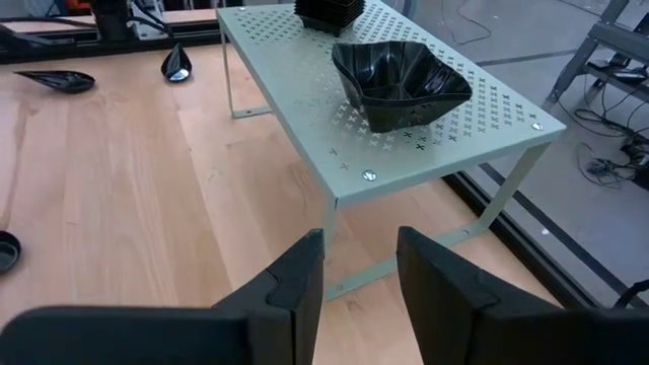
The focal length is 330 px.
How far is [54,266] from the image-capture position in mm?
310

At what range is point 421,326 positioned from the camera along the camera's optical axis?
0.277 feet

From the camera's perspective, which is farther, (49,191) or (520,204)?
(520,204)

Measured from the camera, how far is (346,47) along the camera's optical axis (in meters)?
0.266

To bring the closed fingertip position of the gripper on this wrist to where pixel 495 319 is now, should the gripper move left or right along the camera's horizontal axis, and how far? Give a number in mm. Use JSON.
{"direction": "right", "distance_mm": 18}

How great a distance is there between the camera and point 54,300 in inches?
11.34

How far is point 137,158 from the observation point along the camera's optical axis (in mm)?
418

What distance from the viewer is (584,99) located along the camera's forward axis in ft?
7.960

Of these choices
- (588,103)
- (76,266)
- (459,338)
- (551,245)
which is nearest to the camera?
(459,338)

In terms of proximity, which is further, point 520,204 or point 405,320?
point 520,204

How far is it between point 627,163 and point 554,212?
78.5cm

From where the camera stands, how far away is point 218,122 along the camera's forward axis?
487mm

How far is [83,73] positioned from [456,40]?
3.145 meters

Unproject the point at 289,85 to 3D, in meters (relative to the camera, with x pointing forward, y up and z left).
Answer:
(0.288, 0.087, 0.032)

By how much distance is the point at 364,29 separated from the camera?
0.392 metres

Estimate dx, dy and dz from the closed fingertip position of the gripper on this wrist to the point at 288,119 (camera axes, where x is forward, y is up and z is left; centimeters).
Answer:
(14.4, 6.9, 3.9)

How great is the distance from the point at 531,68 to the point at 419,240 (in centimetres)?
327.6

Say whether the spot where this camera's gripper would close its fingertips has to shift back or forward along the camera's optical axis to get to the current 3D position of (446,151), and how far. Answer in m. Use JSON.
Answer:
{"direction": "forward", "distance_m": 0.136}

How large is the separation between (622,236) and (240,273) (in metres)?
1.919

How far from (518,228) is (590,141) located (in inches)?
88.53

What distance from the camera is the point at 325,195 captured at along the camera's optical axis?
0.218 m

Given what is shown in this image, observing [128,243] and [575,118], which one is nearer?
[128,243]

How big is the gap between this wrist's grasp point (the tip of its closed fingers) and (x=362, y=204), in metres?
0.294

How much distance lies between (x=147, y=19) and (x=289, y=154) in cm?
42.6

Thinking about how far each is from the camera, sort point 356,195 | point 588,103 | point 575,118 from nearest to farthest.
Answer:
point 356,195 < point 575,118 < point 588,103

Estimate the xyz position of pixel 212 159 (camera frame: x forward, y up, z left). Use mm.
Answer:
(430, 33, 148)

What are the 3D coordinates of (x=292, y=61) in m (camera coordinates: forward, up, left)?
(0.319, 0.121, 0.032)
